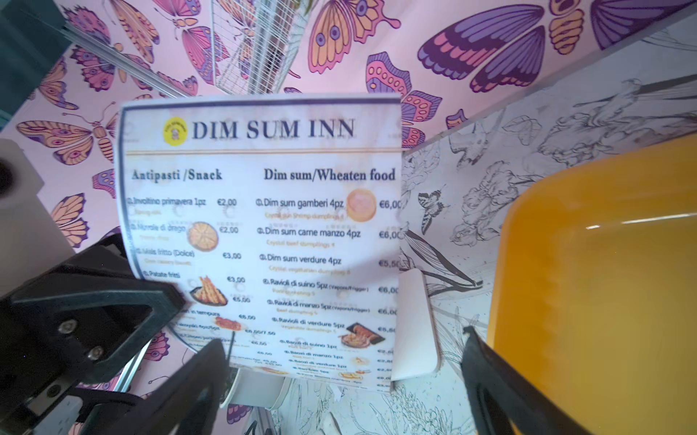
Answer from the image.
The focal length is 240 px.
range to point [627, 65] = 0.272 meters
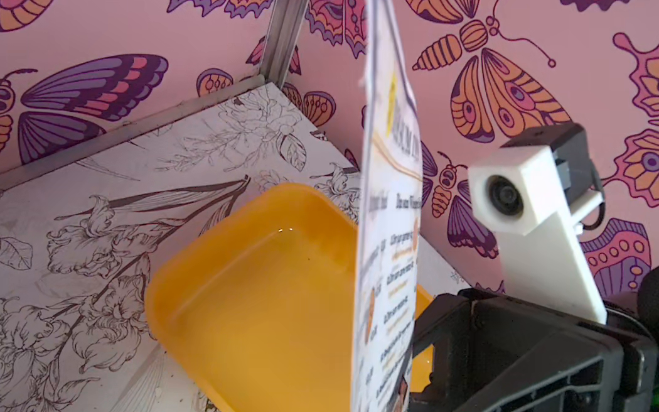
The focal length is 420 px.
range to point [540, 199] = 0.172 meters
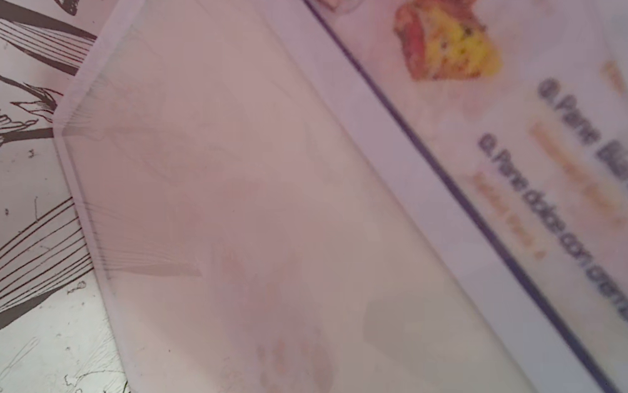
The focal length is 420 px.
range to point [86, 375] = 0.189 meters
